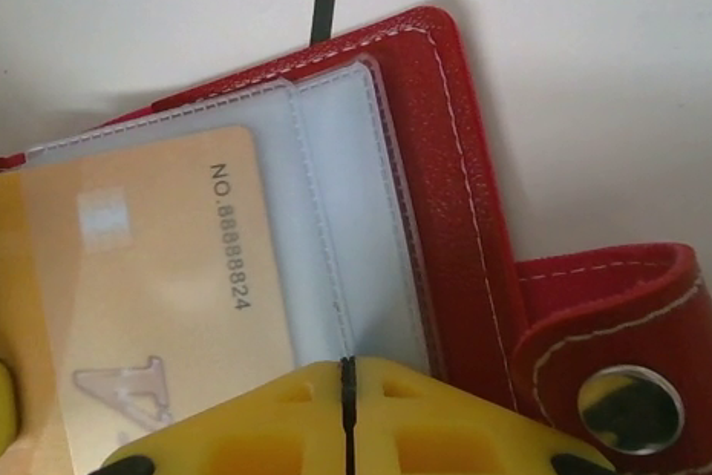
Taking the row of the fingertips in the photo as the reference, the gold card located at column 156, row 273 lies above it.
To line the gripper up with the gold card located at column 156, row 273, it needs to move 3.2 cm to the left.
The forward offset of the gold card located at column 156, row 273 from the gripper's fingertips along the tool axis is 1.4 cm.
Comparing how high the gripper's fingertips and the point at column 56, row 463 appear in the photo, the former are higher.
